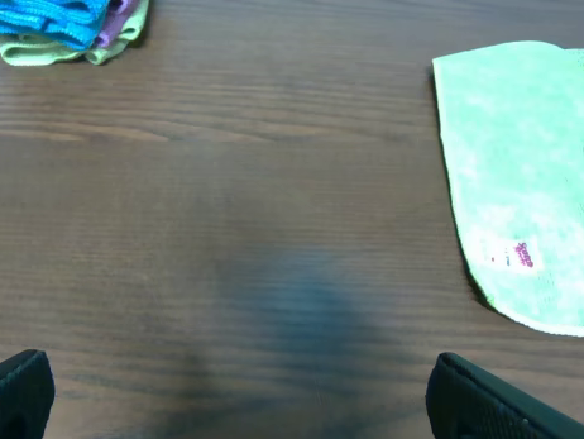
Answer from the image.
right or left: gripper position relative to the purple cloth seen at <116, 20> in the photo?
right
Could you check if the purple cloth seen at <116, 20> is to the left or right of the lime-green cloth seen at <539, 100> in this image?
left
Judging by the image, which way, down or up, should the lime-green cloth seen at <539, 100> go to reach the purple cloth seen at <116, 20>?
up
